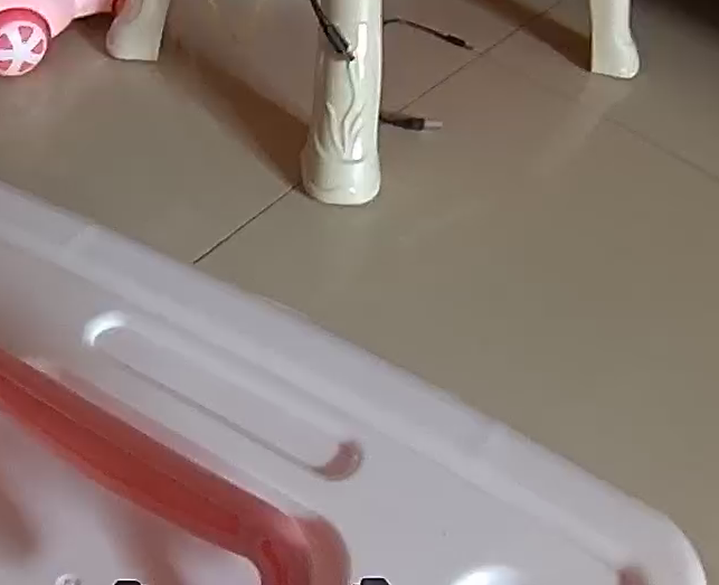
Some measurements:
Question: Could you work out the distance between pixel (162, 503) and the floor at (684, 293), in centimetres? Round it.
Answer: Straight line: 43 centimeters.

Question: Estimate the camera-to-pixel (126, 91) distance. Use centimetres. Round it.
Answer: Looks like 60 centimeters.

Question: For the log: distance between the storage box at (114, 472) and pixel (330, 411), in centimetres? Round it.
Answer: 6 centimeters

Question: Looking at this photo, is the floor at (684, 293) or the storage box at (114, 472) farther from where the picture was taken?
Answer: The floor is further.

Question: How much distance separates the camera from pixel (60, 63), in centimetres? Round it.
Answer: Maybe 62 centimeters.

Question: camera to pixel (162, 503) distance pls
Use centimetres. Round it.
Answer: I'd estimate 17 centimeters.

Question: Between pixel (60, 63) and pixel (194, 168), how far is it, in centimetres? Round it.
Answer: They're about 18 centimeters apart.

